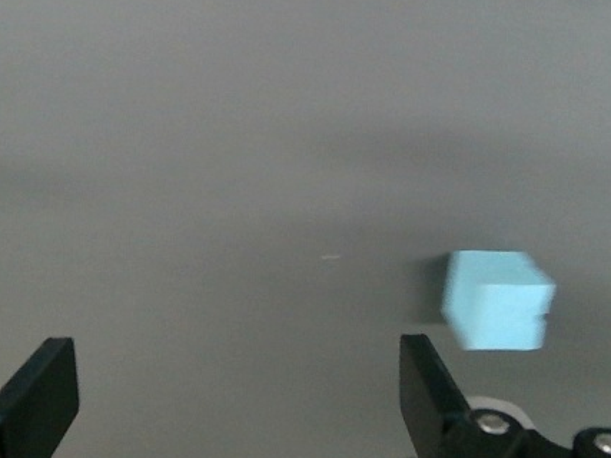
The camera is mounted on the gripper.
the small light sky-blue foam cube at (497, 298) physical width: 9.5 cm
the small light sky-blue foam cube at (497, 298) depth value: 43.7 cm
